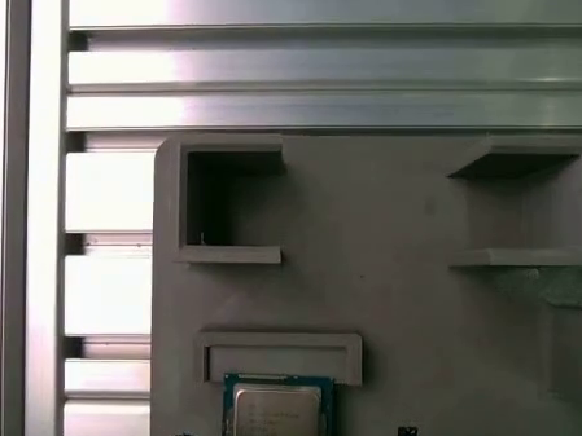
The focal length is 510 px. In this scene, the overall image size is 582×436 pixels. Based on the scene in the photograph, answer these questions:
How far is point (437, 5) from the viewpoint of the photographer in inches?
8.06

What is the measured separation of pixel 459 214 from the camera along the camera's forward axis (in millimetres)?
190

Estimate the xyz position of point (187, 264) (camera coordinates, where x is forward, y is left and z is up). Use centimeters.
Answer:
(18.7, 3.8, -1.7)

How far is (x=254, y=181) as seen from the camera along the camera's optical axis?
0.626 ft

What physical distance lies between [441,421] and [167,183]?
13.3cm

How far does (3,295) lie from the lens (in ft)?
0.627

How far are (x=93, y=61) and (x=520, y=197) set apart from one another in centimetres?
17.0

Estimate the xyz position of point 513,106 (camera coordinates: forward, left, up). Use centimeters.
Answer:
(20.2, -8.5, 4.2)

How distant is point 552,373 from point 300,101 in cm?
13.6

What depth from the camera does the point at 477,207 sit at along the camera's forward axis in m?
0.191

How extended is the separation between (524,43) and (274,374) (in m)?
0.158

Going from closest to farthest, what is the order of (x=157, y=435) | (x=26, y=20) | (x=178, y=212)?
(x=178, y=212), (x=157, y=435), (x=26, y=20)

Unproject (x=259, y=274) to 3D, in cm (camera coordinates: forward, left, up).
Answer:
(18.7, 1.2, -2.1)

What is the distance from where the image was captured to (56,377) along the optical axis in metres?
0.189

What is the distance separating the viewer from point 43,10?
202mm

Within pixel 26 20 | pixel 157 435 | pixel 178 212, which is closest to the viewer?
pixel 178 212

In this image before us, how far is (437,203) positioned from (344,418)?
3.36 inches

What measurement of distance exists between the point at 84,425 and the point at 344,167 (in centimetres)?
13.9

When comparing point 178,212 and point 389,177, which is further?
point 389,177

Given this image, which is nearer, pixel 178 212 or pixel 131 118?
pixel 178 212

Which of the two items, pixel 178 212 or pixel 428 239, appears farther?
pixel 428 239

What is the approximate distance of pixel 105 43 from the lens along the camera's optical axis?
0.204m

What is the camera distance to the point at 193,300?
7.30 inches
